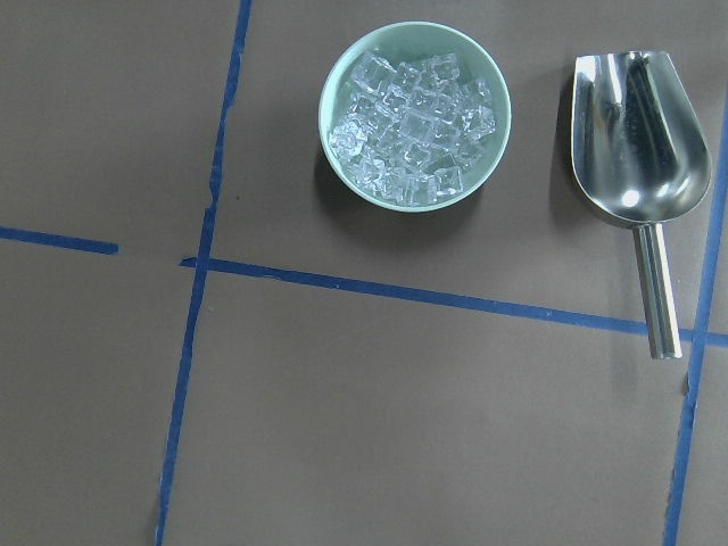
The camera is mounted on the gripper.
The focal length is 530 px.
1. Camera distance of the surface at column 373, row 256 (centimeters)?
43
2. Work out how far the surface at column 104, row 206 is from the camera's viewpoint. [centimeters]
44
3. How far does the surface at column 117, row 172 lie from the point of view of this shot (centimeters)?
44
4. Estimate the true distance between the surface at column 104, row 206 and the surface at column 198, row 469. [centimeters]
23
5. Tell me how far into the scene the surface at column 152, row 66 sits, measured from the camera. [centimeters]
44
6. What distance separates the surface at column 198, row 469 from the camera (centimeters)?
43
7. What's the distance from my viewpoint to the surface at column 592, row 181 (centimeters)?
40
